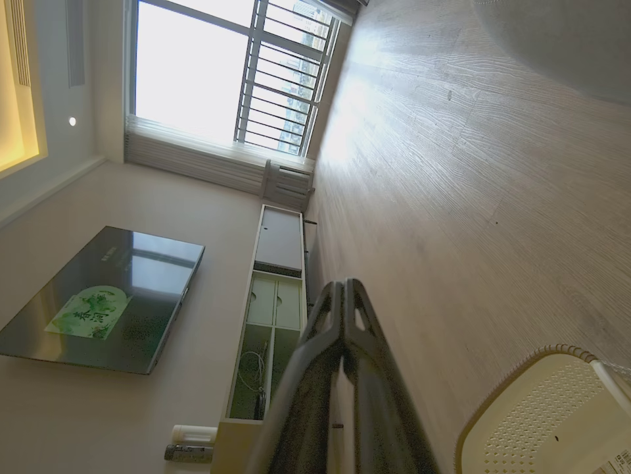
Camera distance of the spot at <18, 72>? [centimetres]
273.4cm
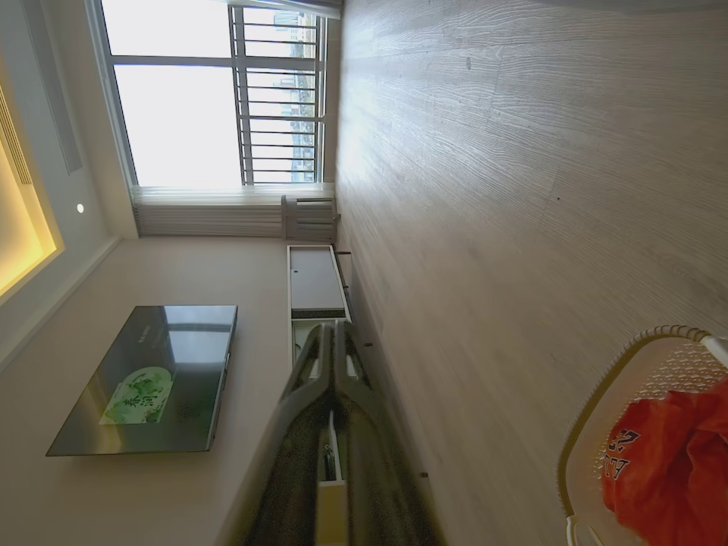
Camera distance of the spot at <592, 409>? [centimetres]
42.6cm
